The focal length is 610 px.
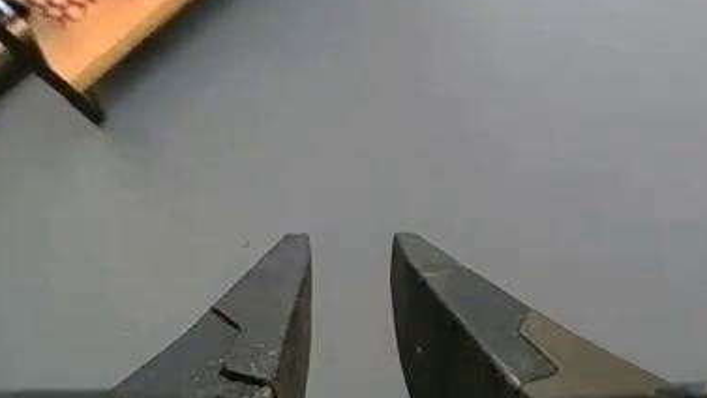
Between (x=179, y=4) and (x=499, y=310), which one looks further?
(x=179, y=4)

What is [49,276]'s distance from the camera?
43.2cm

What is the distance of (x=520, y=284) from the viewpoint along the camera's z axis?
10.68 inches

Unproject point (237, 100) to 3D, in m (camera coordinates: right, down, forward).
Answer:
(-0.089, -0.075, 0.454)

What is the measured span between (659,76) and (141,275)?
1.044 feet

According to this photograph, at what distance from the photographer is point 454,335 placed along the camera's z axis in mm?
74

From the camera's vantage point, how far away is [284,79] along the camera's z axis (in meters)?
0.442

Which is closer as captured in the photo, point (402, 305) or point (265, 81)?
point (402, 305)

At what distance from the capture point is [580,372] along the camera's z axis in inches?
2.42

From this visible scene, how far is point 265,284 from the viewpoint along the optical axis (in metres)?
0.083

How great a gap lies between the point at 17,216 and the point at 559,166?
441 millimetres

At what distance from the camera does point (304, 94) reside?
1.376 ft

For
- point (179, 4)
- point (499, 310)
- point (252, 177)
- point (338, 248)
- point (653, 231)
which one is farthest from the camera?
point (179, 4)

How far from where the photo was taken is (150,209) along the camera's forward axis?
1.391 ft

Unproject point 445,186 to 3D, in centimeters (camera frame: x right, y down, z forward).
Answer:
(4.7, -0.7, 32.0)

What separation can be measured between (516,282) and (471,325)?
0.211 m

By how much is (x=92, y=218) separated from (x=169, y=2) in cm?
19.2

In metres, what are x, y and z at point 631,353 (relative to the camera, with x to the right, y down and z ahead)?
(0.104, 0.058, 0.237)

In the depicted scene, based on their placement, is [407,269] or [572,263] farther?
[572,263]

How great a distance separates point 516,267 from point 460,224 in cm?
3.7

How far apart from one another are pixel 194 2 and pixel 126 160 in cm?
20.1

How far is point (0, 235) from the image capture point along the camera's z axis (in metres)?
0.500

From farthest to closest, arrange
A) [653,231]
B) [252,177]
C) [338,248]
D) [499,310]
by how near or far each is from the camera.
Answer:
[252,177] > [338,248] > [653,231] > [499,310]
